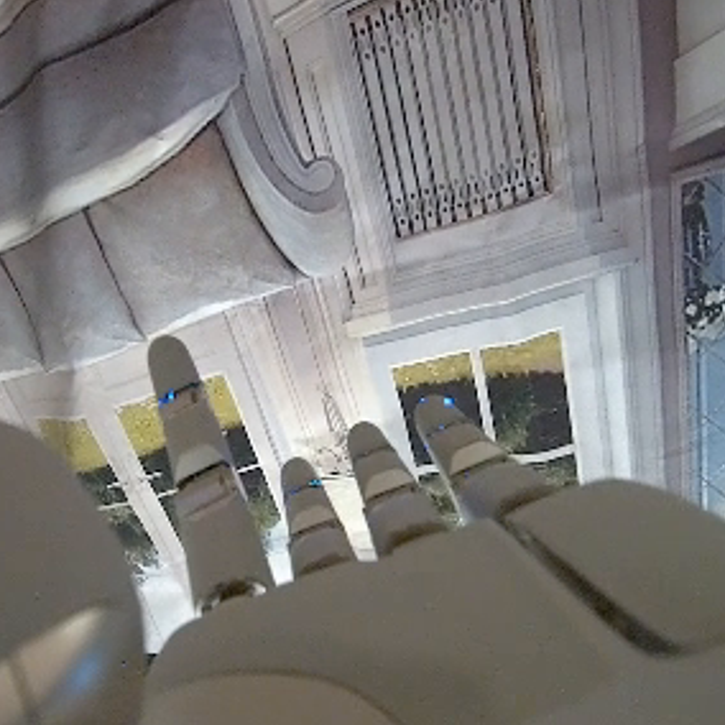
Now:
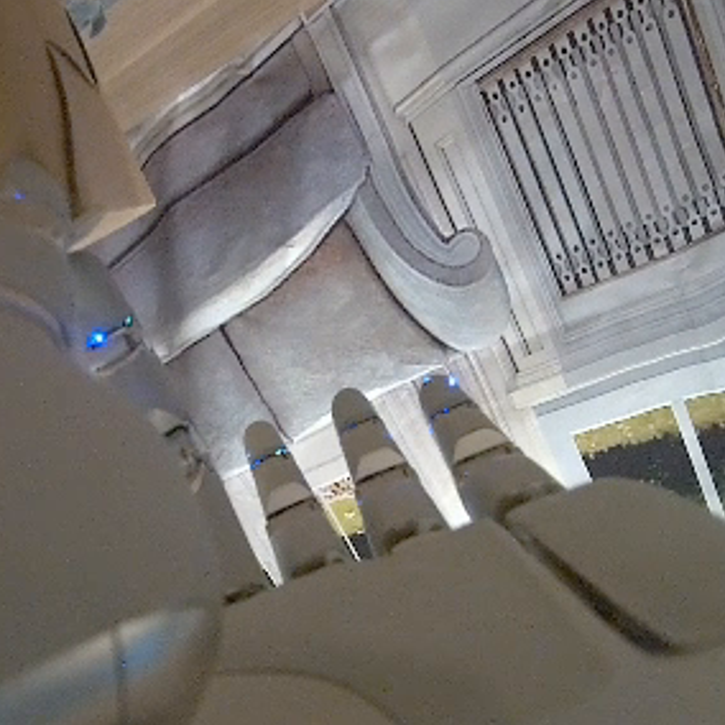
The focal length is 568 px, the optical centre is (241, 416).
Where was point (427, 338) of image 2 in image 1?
[280, 258]
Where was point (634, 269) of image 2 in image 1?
[455, 223]
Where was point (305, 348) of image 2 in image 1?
[165, 247]
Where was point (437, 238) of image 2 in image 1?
[298, 161]
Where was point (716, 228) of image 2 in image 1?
[521, 199]
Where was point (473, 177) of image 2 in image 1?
[335, 107]
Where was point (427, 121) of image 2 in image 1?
[301, 41]
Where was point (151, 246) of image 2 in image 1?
[19, 110]
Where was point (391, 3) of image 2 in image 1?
out of view
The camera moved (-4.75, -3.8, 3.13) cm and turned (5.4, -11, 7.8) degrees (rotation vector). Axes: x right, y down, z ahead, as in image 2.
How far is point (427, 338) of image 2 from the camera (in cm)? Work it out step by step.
Match in image 1: (280, 258)
Lens distortion: small, but non-square pixels can throw off triangulation
Estimated depth ≈ 56.4 cm
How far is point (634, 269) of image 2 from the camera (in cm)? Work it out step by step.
Match in image 1: (455, 223)
Lens distortion: small, but non-square pixels can throw off triangulation
Estimated depth ≈ 47.9 cm
